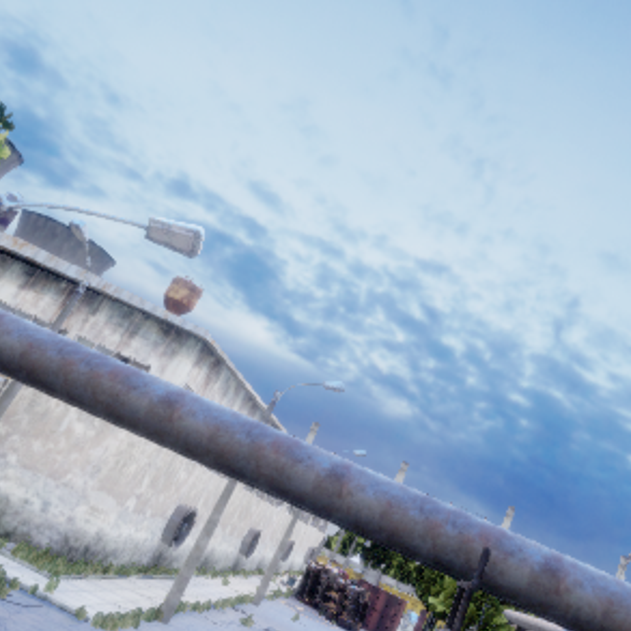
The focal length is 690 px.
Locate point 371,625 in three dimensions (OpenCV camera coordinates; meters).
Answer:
(4.94, 24.06, 56.38)

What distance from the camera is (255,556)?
197 feet

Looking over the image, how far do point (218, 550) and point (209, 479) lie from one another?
10.1 metres

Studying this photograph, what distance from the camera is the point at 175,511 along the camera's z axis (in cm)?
3709

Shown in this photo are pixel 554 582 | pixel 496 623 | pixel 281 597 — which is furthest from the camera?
pixel 281 597

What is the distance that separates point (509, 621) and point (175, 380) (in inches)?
926

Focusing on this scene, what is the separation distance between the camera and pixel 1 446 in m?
30.7

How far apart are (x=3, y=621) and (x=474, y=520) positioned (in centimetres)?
1614

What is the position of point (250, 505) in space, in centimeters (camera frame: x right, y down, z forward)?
(-403, 1320, 5162)

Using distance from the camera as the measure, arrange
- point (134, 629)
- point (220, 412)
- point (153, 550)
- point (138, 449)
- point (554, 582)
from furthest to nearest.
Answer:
point (153, 550) → point (138, 449) → point (134, 629) → point (220, 412) → point (554, 582)

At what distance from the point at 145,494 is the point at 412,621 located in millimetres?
48184

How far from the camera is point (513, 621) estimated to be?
36.6 meters

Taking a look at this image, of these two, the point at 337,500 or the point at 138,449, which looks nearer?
the point at 337,500

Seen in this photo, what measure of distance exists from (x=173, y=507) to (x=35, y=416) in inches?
356

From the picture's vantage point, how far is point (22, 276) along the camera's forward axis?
33.3 m

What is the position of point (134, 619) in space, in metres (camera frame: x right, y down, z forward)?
(-5.45, 9.55, 24.21)

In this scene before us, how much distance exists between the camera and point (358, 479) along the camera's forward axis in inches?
273

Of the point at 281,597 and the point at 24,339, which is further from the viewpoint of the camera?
the point at 281,597

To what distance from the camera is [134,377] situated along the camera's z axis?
7.61 m

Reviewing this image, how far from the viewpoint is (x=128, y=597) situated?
2874 cm

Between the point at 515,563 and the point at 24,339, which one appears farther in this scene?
the point at 24,339

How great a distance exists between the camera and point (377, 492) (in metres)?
6.85

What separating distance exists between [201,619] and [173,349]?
11129 mm
